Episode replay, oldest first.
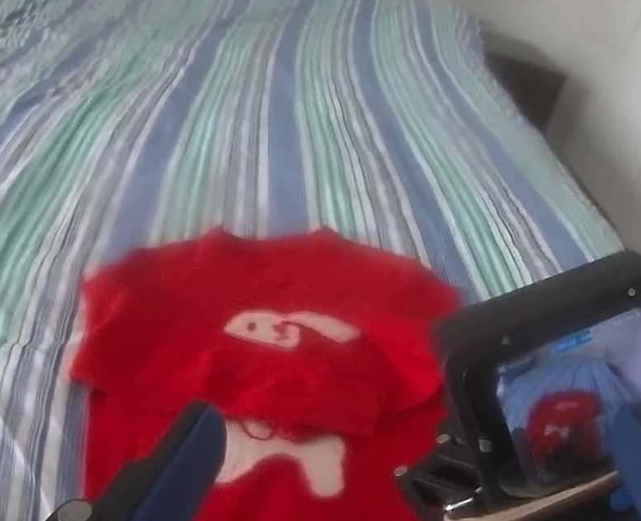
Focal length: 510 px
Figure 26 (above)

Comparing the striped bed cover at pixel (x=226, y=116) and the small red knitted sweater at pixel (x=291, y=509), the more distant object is the striped bed cover.
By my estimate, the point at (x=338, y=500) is 0.368 meters from the camera.
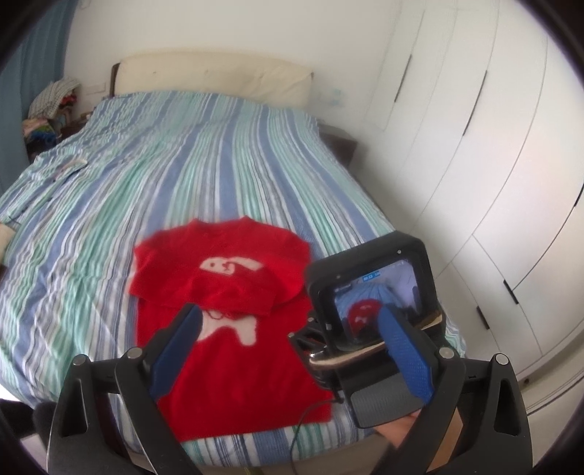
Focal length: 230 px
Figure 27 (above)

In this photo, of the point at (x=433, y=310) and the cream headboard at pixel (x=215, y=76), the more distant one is the cream headboard at pixel (x=215, y=76).
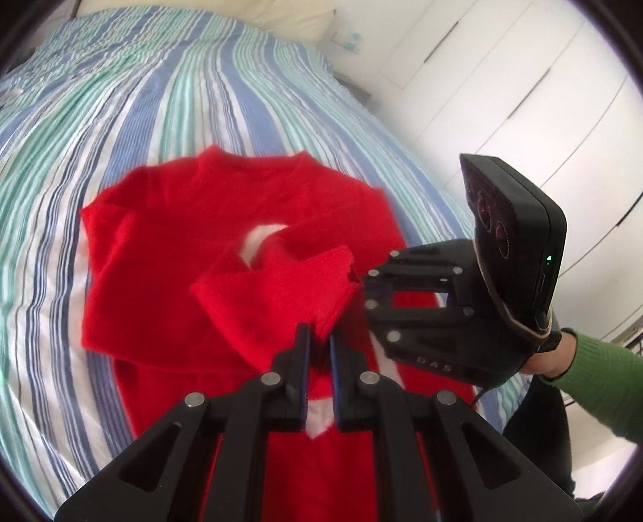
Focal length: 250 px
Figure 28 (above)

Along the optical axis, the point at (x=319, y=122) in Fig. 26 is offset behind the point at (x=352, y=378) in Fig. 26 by 0.401 meters.
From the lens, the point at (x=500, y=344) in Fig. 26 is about 0.133 meters away.
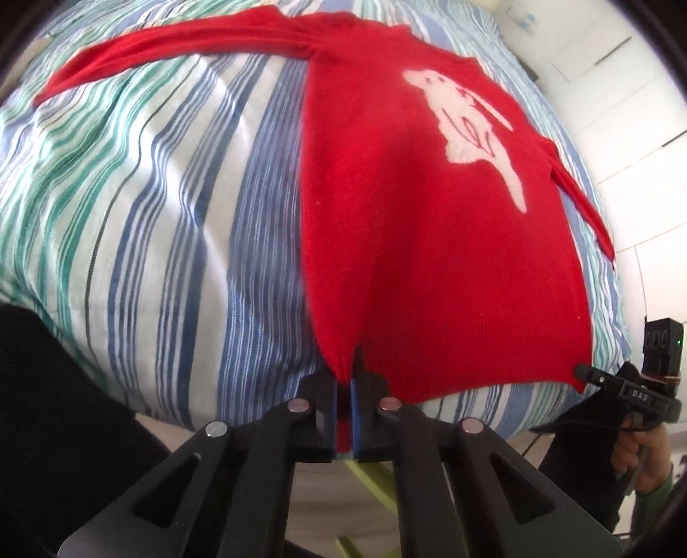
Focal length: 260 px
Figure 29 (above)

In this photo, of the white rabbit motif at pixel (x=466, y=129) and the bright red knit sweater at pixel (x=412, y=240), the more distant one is the white rabbit motif.
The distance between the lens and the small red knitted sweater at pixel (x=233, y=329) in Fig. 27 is 0.358 meters.
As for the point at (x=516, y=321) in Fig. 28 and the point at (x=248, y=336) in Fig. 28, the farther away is the point at (x=248, y=336) in Fig. 28.
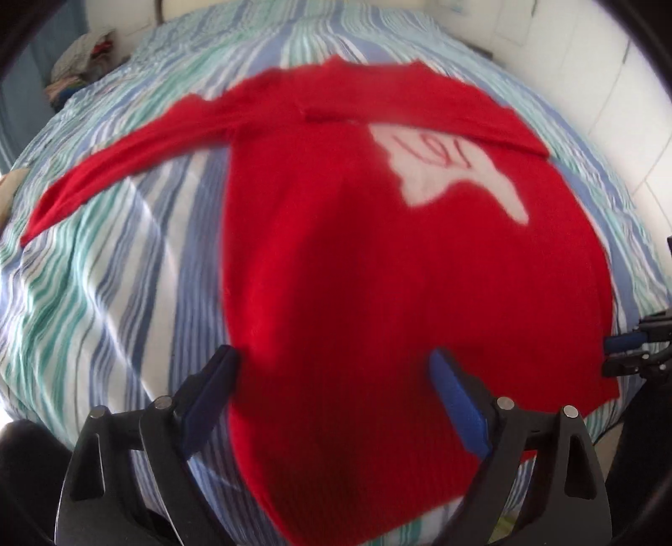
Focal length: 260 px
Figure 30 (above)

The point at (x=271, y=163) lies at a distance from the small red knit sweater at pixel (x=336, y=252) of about 0.088 meters.
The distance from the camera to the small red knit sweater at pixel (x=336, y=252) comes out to 0.125 meters.
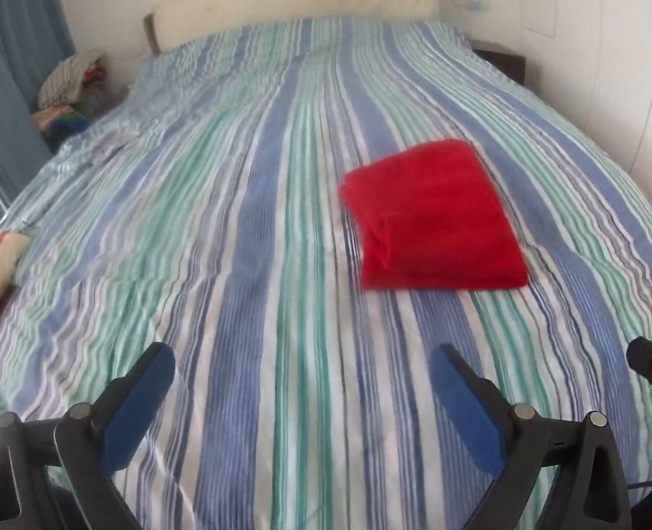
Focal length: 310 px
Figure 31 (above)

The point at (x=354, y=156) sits 0.471 meters from the camera.
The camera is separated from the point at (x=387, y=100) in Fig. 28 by 1.481 meters.
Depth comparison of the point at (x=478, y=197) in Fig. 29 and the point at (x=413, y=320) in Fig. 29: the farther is the point at (x=478, y=197) in Fig. 29.
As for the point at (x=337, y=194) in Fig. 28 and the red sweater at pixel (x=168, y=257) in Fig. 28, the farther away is the point at (x=337, y=194) in Fig. 28.
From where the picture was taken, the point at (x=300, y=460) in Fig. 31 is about 0.208 meters away.
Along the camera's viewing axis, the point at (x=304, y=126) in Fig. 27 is 1.366 meters out.
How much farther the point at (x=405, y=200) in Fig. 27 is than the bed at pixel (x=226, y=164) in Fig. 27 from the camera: 0.598 meters.
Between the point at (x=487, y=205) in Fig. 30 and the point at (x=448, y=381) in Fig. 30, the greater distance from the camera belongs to the point at (x=487, y=205) in Fig. 30.
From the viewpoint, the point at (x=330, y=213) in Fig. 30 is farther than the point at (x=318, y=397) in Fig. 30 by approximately 0.041 meters.
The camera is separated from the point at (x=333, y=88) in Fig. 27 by 1.602 meters.
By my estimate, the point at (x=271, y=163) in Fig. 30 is 0.162 meters from the camera.
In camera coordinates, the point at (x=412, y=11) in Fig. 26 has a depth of 1.457 meters.
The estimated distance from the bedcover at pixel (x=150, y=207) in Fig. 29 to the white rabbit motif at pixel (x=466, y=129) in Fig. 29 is 0.266 meters.
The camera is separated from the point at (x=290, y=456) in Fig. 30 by 0.085 meters.
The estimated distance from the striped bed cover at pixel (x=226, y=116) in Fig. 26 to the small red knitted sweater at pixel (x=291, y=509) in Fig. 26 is 0.664 meters.
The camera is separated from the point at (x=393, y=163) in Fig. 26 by 0.788 meters.
